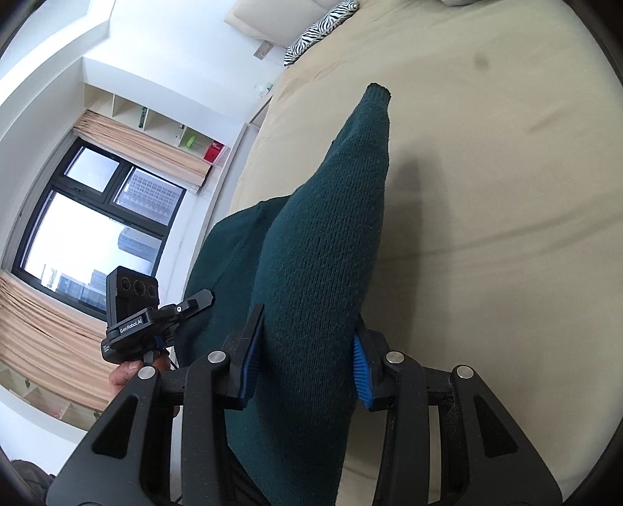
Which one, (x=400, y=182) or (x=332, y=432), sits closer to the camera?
(x=332, y=432)

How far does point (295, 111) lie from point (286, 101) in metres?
0.232

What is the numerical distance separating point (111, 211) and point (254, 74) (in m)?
1.918

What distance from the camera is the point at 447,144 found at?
0.186 metres

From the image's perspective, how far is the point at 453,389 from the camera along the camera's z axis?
6.0 cm

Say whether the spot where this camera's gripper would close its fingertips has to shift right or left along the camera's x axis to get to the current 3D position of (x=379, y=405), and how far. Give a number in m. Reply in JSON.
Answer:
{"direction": "right", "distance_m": 0.022}

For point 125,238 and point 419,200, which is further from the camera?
point 125,238

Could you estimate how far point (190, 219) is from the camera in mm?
2278

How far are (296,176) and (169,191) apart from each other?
94.32 inches

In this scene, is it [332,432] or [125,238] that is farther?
[125,238]

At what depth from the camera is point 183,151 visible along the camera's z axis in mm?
2058

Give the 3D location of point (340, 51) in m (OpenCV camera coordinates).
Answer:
(0.110, -0.685, 0.609)

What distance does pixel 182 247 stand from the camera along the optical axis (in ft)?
6.795

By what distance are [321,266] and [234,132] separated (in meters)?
2.095

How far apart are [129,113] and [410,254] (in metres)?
2.840

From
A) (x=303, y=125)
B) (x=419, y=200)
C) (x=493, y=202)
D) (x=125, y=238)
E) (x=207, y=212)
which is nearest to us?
(x=493, y=202)

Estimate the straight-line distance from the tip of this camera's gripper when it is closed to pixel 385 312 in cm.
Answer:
8.0

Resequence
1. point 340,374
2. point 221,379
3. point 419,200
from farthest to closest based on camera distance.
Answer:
1. point 419,200
2. point 340,374
3. point 221,379

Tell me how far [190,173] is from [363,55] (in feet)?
7.106

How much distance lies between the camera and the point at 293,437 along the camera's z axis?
9.1 centimetres

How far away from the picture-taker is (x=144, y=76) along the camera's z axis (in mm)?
1232

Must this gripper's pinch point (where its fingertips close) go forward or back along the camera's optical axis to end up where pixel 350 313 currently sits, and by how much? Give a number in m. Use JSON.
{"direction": "back", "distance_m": 0.030}

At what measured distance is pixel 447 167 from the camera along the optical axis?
18.1 centimetres

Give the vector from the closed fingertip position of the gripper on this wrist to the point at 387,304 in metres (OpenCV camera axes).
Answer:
(0.062, 0.006, 0.053)

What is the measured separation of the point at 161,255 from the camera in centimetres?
215.7

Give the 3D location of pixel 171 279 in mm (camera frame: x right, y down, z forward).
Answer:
(-1296, 269, 2023)

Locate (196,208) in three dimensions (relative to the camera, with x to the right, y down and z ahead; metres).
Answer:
(-1.107, -0.428, 2.203)
